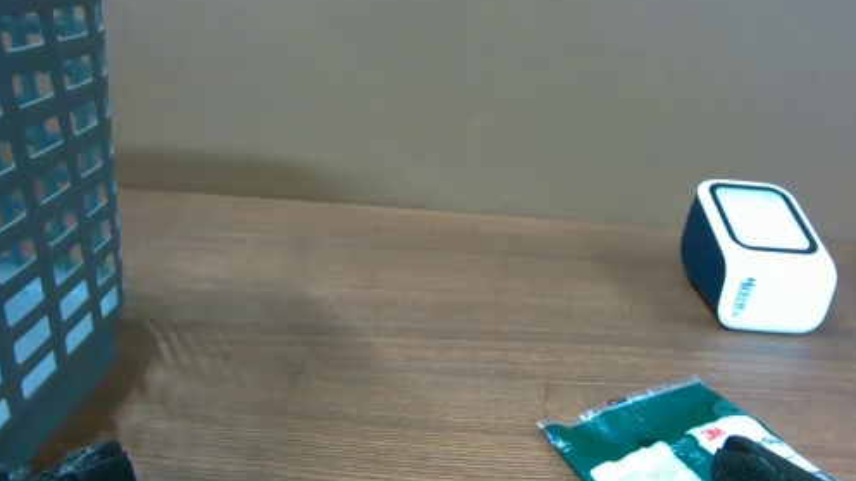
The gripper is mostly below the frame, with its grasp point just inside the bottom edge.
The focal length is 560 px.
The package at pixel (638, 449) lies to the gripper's right.
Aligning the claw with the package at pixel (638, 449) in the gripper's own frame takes 12.4 cm right and 16.6 cm down.
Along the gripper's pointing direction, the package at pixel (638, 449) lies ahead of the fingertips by 17.8 cm.
